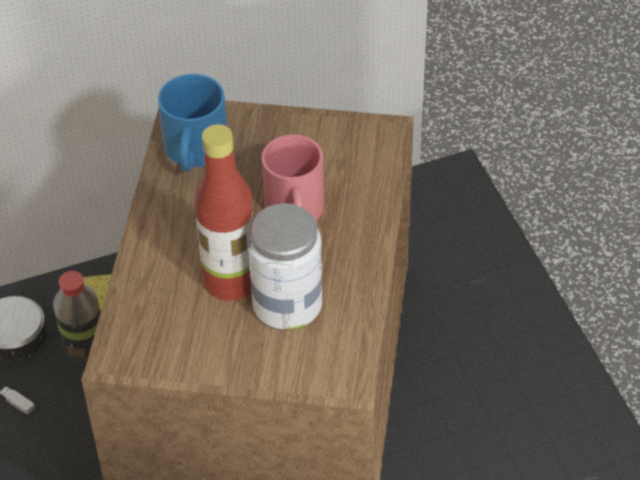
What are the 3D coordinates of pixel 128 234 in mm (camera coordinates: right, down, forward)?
(-218, -6, 1840)

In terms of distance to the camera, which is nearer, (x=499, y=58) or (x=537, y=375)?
(x=537, y=375)

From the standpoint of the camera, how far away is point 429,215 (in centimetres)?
223.3

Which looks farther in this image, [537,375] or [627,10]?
[627,10]

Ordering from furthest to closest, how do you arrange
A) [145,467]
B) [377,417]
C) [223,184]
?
[377,417] > [145,467] > [223,184]

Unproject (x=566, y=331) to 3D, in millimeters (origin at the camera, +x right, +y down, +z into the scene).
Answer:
(321, 119, 2101)

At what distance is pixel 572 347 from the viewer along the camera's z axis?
2.084 metres

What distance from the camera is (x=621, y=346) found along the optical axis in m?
2.913

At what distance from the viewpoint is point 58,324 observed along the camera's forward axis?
2.037 meters

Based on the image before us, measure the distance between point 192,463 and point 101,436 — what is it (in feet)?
0.348

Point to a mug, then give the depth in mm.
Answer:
(294, 164), 1858 mm

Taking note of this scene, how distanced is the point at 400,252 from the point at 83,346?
1.418ft

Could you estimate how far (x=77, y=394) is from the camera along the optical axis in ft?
6.721

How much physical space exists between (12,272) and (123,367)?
784mm

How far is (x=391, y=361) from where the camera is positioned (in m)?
2.061

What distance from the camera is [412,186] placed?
2.268 meters

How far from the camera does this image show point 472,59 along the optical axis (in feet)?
11.153

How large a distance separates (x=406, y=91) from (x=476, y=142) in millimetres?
787
